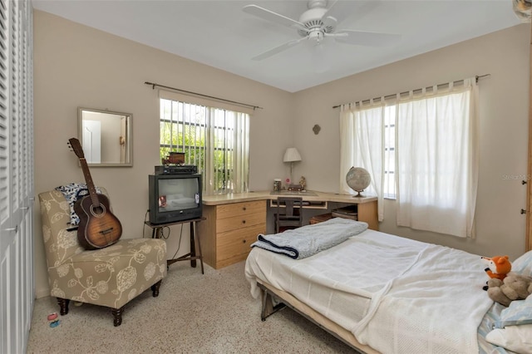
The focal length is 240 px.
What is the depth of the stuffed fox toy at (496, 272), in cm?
134.0
